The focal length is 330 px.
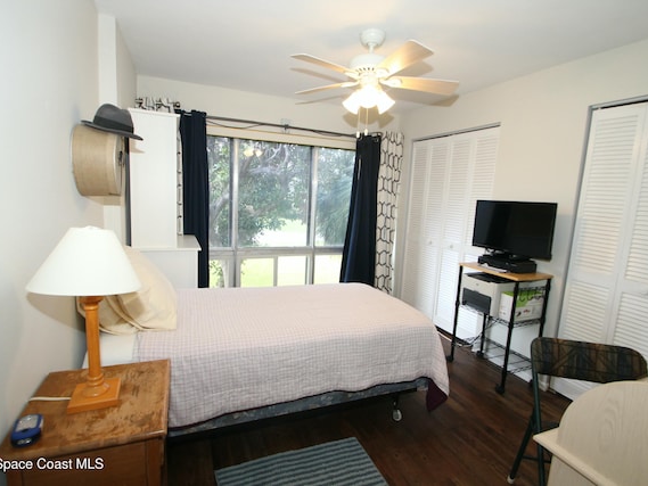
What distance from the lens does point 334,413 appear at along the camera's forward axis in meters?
2.23

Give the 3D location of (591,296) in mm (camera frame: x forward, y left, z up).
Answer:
(2490, -1948, -390)

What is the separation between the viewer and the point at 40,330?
123cm

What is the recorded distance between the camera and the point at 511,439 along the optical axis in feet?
6.94

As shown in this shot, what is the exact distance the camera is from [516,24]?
204 centimetres

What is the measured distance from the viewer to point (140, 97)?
3.17 m

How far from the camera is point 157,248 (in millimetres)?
2626

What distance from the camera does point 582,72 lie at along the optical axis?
8.19ft

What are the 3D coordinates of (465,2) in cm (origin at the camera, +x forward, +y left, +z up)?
(184, -77, 131)

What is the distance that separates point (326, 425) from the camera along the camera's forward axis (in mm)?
2127

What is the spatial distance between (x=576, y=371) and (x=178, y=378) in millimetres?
1875

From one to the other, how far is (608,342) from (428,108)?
2811mm

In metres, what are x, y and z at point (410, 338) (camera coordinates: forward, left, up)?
(2.07, -0.53, -0.59)

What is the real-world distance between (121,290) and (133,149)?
1905 millimetres

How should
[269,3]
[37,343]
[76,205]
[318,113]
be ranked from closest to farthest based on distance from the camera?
1. [37,343]
2. [76,205]
3. [269,3]
4. [318,113]

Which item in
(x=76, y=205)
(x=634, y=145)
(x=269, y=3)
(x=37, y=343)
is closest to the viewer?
(x=37, y=343)

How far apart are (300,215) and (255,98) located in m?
1.42

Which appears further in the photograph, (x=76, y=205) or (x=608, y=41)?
(x=608, y=41)

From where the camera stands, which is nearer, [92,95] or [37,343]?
[37,343]

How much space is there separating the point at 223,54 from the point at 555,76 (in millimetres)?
2618

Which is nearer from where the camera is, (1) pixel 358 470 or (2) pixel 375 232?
(1) pixel 358 470

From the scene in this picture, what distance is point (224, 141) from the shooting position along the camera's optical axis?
143 inches

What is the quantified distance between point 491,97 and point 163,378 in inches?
136
